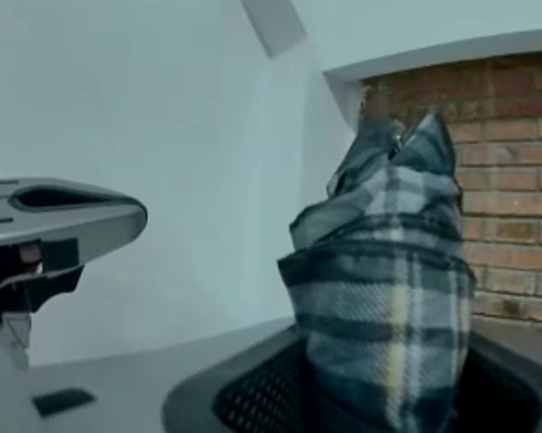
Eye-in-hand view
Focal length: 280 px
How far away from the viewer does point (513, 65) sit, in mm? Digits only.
412
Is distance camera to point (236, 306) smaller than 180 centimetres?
Yes.
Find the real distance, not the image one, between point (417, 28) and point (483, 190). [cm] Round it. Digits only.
40
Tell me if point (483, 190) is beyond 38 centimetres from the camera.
Yes.
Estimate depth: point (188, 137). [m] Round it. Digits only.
0.63
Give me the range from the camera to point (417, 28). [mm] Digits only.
451
